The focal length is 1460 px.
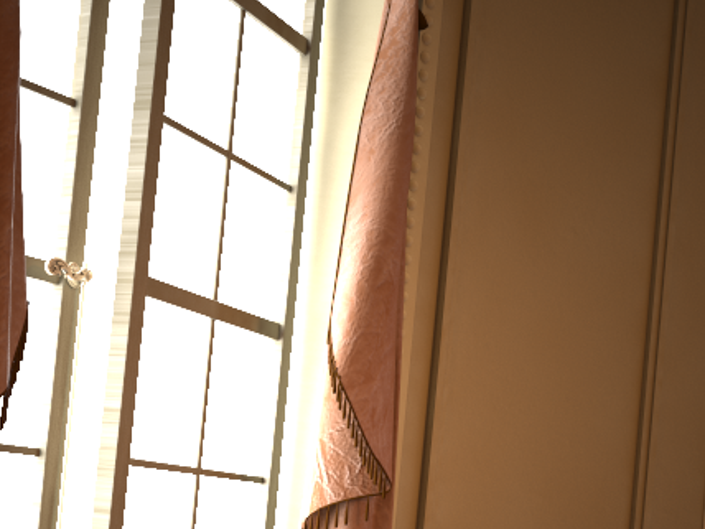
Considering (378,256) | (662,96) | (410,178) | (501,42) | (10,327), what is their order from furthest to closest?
(662,96)
(501,42)
(410,178)
(378,256)
(10,327)

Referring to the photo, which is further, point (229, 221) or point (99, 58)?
point (229, 221)

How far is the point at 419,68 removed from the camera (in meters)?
3.14

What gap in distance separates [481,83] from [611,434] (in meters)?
0.87

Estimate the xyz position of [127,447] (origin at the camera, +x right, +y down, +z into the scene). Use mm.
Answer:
(-400, 324, 2570)

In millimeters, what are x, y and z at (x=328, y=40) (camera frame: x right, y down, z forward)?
(-55, -488, 3319)

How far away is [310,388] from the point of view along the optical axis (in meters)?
3.16

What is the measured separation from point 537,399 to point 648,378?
336mm

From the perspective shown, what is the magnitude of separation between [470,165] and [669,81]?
68 centimetres

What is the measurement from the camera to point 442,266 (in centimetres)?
315

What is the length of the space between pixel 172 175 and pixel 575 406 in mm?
1176

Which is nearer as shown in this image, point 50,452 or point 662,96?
point 50,452

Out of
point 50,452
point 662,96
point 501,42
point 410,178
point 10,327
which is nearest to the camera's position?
point 10,327

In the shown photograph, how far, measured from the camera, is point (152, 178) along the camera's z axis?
2647 millimetres

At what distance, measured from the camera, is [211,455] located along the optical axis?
289 cm

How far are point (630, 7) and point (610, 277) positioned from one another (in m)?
0.64

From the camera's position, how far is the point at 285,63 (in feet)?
10.4

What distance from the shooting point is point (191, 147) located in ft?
9.23

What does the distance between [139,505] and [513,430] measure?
3.23 ft

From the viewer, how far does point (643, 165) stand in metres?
3.57

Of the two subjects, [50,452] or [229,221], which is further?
[229,221]

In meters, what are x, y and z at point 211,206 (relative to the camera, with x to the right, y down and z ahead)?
(-0.28, -0.11, 2.88)

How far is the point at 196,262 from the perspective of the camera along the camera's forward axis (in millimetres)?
2832
